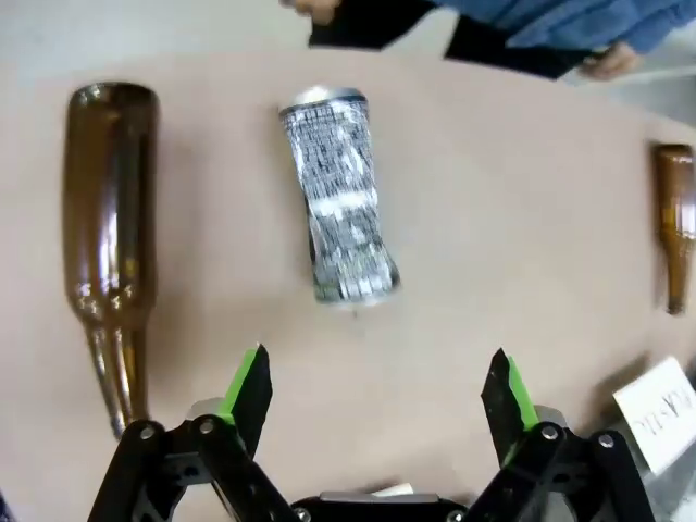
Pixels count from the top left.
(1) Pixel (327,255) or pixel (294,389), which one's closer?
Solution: pixel (327,255)
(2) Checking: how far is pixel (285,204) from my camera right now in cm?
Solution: 23.6
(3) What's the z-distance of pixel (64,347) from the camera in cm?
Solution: 20.4
